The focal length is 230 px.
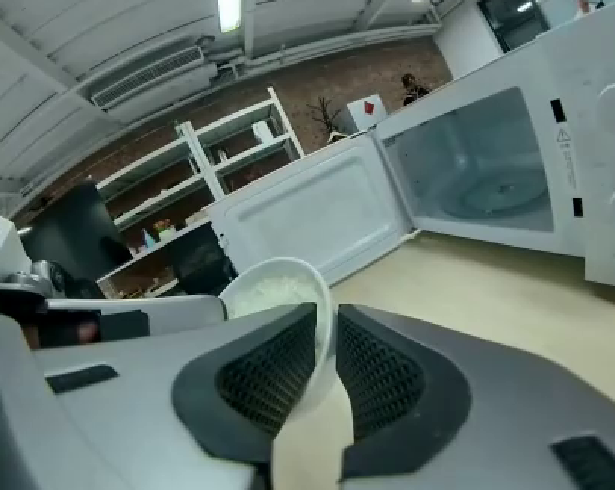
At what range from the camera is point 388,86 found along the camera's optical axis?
9.991 feet

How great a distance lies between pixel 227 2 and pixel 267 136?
54.74 inches

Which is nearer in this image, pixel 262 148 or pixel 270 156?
pixel 262 148

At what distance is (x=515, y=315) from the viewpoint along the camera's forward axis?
199 mm

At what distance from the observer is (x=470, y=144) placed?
1.458 ft

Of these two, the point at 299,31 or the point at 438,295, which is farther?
the point at 299,31

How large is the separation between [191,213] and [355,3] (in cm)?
364.2

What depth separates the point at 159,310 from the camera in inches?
4.81

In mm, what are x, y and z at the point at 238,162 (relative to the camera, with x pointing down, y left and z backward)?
(-883, 772, -2370)

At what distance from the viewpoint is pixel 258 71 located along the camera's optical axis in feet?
8.164

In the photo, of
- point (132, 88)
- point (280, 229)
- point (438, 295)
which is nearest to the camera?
point (438, 295)

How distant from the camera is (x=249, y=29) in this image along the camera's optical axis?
1799 millimetres

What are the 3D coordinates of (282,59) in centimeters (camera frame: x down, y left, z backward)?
(-244.7, 39.0, -244.8)

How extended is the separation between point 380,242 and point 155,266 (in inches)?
115.40

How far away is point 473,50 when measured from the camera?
257.3 cm

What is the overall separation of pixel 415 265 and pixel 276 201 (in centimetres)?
27.9

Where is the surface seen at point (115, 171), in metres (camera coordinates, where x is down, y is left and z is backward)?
(-0.848, 2.573, -2.496)

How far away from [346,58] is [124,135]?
3.460 metres

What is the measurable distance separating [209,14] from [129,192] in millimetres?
2277

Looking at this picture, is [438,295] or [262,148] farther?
[262,148]

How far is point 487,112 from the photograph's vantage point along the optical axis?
0.370 meters

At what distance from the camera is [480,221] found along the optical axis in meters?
0.298

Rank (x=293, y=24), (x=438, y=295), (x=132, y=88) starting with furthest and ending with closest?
(x=293, y=24) → (x=132, y=88) → (x=438, y=295)
